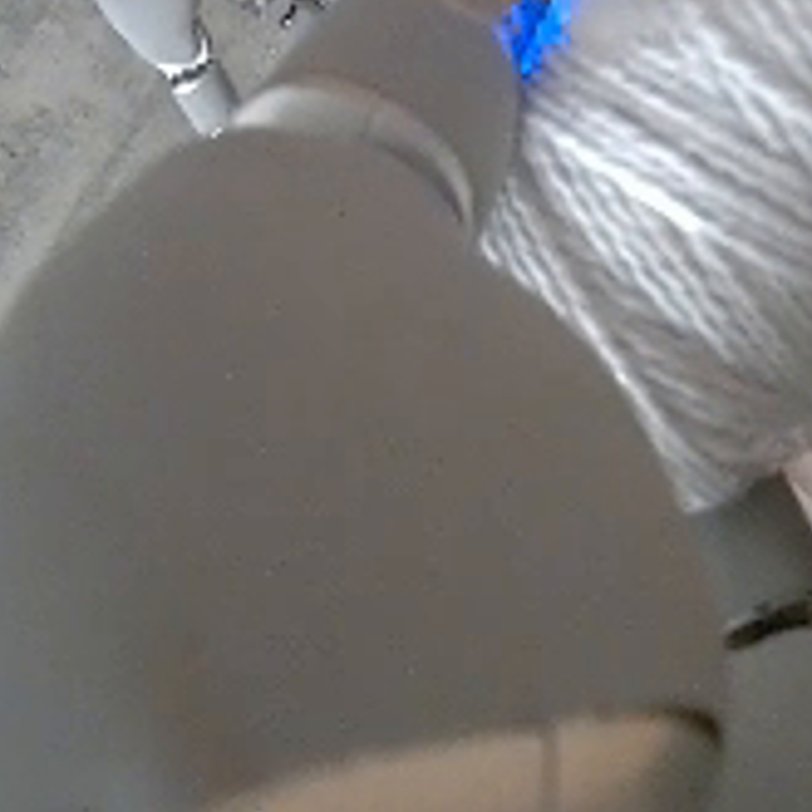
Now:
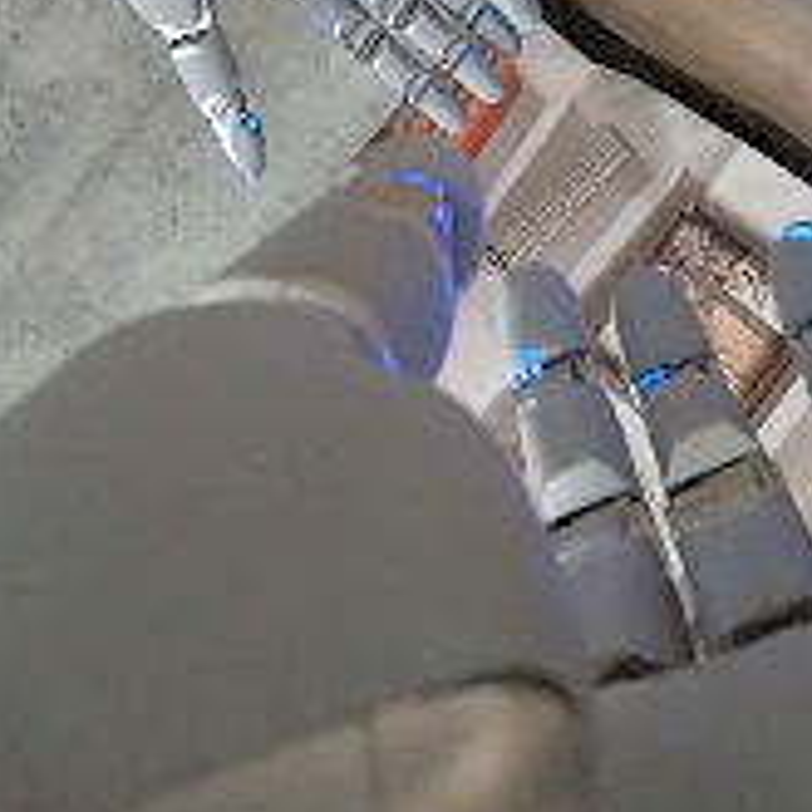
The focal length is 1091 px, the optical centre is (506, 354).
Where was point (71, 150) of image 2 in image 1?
[63, 174]
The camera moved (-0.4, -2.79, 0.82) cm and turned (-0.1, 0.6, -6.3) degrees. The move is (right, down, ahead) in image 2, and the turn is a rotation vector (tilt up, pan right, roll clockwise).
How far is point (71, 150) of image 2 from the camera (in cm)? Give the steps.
Match in image 1: (63, 174)
Lens distortion: small, but non-square pixels can throw off triangulation
Depth by eye ≈ 98.6 cm
